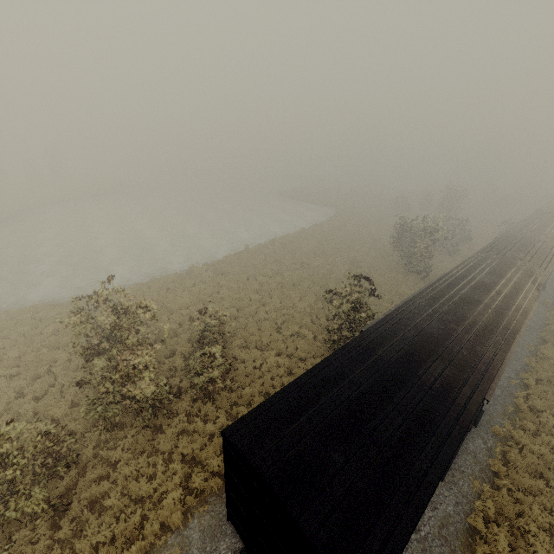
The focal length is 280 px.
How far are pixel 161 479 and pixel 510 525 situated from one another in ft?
38.7

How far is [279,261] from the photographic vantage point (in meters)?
26.9

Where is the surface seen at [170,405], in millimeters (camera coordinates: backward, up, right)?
(-12305, -5710, -4749)

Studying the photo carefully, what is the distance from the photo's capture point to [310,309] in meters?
19.8

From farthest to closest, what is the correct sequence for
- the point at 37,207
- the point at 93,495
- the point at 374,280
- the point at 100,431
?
the point at 37,207 > the point at 374,280 > the point at 100,431 > the point at 93,495

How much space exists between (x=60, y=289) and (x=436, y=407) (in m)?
25.5

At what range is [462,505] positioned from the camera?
9195 mm

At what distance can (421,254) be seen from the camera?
24.1 meters

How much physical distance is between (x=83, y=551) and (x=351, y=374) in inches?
366

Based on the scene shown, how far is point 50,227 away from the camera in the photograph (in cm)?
3444

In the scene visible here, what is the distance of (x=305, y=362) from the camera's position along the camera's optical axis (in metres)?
15.3

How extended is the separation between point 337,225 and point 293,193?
2549cm

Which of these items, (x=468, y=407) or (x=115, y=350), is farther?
(x=115, y=350)

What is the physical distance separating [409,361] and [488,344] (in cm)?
323

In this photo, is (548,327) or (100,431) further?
(548,327)

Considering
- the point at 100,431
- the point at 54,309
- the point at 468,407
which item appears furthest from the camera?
the point at 54,309

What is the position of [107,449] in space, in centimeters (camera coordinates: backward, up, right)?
(-1070, -667, -653)

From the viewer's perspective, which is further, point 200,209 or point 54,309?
point 200,209

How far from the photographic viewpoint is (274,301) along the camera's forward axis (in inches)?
800

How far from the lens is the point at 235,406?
1270 cm
